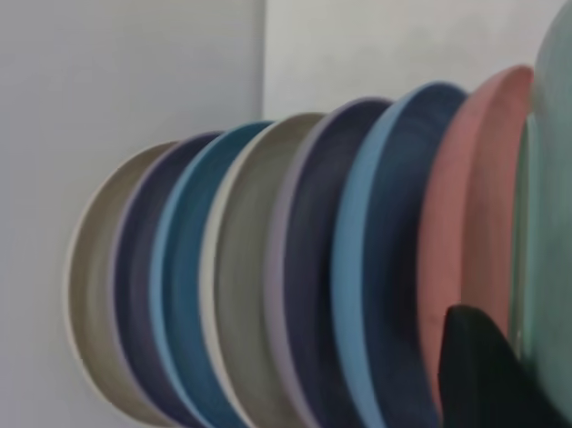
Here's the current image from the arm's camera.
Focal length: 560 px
1. What's the camera depth reading for pixel (x=9, y=334)? Roughly is fine.
Roughly 41 cm.
2. What's the distance between pixel (x=9, y=334) and pixel (x=59, y=151)? Roughly is fine.
Roughly 14 cm.
3. What is the depth value of pixel (x=300, y=132)? Roughly is fine.
Roughly 32 cm.
4. Assess if pixel (x=4, y=44) is at a larger distance from the camera than pixel (x=376, y=178).
Yes.
5. Please report the distance between the lens and pixel (x=334, y=254). Roughly is fine.
Roughly 24 cm.
6. How much distance separates the camera from pixel (x=59, y=151)? Roughly is fine.
Roughly 43 cm.
